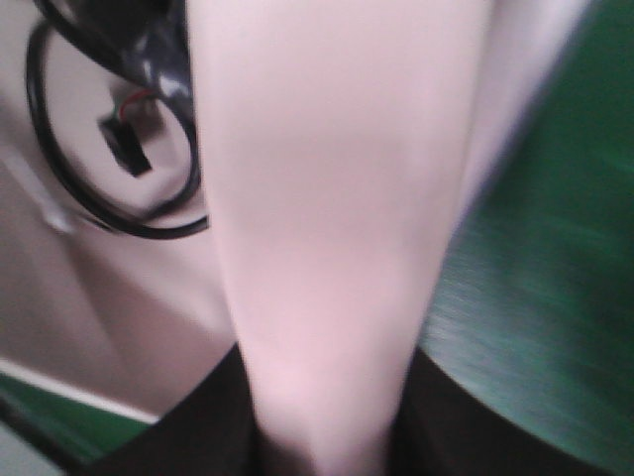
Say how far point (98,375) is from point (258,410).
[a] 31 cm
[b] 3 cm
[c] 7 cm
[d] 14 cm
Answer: [d]
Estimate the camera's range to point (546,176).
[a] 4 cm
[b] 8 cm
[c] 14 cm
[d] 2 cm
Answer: [c]
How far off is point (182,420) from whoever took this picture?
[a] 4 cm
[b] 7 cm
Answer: [b]
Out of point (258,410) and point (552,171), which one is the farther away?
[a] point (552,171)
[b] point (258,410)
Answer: [a]
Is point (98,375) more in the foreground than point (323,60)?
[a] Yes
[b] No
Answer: [b]
